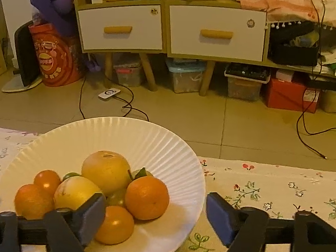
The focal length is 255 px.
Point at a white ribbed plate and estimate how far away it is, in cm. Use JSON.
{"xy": [158, 143], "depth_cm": 28.6}
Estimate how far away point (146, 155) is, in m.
0.284
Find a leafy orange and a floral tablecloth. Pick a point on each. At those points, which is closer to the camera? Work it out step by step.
Leafy orange: pixel (147, 197), depth ≈ 20.5 cm
Floral tablecloth: pixel (329, 204), depth ≈ 22.9 cm
Compare the depths: 20.5 < 22.9
Closer to the camera: leafy orange
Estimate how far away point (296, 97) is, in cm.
92.3
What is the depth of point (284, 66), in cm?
86.8
